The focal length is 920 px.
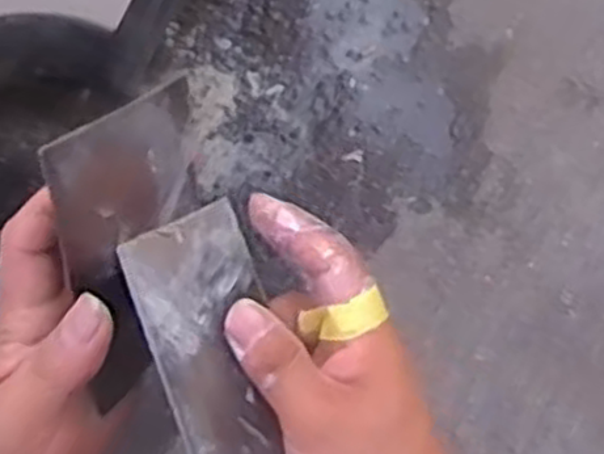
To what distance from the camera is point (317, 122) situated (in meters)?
1.559

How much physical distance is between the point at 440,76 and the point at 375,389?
4.073ft

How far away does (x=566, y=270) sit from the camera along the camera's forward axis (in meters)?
1.416

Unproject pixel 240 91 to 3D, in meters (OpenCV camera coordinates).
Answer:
(-0.105, -0.233, 1.588)

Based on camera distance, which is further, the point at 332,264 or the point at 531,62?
the point at 531,62

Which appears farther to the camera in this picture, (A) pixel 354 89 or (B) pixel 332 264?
(A) pixel 354 89

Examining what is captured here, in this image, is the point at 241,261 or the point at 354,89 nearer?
the point at 241,261

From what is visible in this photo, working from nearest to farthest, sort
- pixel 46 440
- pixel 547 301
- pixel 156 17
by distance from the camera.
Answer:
1. pixel 46 440
2. pixel 156 17
3. pixel 547 301

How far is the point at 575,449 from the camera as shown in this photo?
1.357m

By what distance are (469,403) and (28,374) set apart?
1133 mm

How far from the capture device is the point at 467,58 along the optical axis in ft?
5.048

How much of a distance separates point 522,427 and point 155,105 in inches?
45.51

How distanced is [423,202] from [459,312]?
0.627 feet

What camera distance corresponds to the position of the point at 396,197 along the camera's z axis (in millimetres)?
1498

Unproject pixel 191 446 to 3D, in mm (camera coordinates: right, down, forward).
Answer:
(-39, 80, 346)

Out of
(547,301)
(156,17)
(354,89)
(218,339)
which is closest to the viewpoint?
(218,339)

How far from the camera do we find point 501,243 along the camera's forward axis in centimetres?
142.8

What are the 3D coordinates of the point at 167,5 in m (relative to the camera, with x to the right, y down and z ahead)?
(-0.170, -0.280, 1.176)

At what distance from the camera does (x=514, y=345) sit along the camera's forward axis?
139.7cm

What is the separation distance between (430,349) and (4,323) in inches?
44.01

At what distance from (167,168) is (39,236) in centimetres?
5.3

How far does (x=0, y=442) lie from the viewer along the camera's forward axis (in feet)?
1.086

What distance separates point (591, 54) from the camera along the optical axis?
1475 mm
